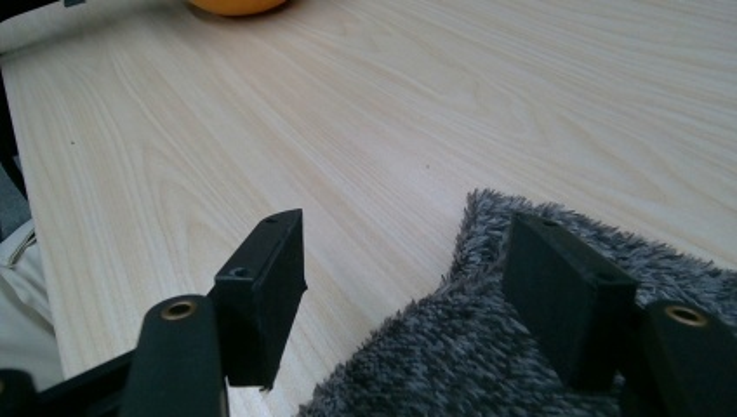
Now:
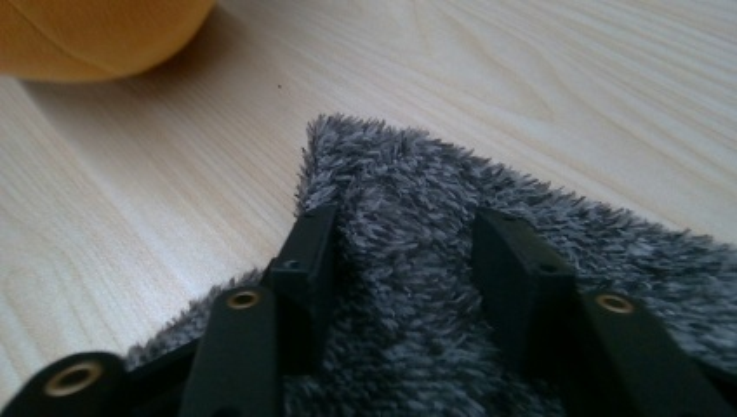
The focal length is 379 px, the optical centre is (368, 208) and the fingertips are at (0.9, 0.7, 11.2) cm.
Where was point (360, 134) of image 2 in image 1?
[508, 204]
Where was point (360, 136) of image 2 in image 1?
[508, 205]
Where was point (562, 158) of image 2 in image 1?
[679, 234]
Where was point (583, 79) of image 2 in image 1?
[692, 169]
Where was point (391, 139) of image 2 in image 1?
[532, 209]
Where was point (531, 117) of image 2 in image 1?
[645, 198]
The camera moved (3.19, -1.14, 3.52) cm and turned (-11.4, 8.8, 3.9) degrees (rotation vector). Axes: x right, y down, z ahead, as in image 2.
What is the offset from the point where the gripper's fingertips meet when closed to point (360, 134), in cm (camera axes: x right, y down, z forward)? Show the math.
In image 1: (508, 204)
Lens distortion: small
Without the rotation = (508, 204) rotated by (11.4, -8.8, -3.9) degrees = (444, 122)
Parallax in x = 444 - 360 = 84 px
Pixels from centre = 444 - 368 = 76 px
Depth = (focal length * move right - pixels from centre * move ahead) / parallax = (379 * 3.19 - 76 * 3.52) / 84 = (1209.01 - 267.52) / 84 = 941.49 / 84 = 11.2 cm
Right of the camera = (x - centre x) * depth / focal length = (360 - 368) * 11.2 / 379 = -0.2 cm
Down from the camera = (y - centre y) * depth / focal length = (134 - 208) * 11.2 / 379 = -2.2 cm
From the fingertips = (right, down, depth) - fingertips = (-0.2, -2.2, 11.2) - (0.9, 0.7, 11.2) = (-1.1, -2.9, 0.0) cm
Would closing now pinch that exact spot? no
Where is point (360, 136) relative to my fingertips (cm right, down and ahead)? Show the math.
In image 1: (508, 205)
Lens distortion: small
Without the rotation = (508, 205) rotated by (11.4, -8.8, -3.9) degrees = (444, 123)
Parallax in x = 444 - 360 = 84 px
Pixels from centre = 444 - 368 = 76 px
Depth = (focal length * move right - pixels from centre * move ahead) / parallax = (379 * 3.19 - 76 * 3.52) / 84 = (1209.01 - 267.52) / 84 = 941.49 / 84 = 11.2 cm
Right of the camera = (x - centre x) * depth / focal length = (360 - 368) * 11.2 / 379 = -0.2 cm
Down from the camera = (y - centre y) * depth / focal length = (136 - 208) * 11.2 / 379 = -2.1 cm
From the fingertips = (right, down, depth) - fingertips = (-0.2, -2.1, 11.2) - (0.9, 0.7, 11.2) = (-1.1, -2.8, 0.0) cm
Would closing now pinch that exact spot? no
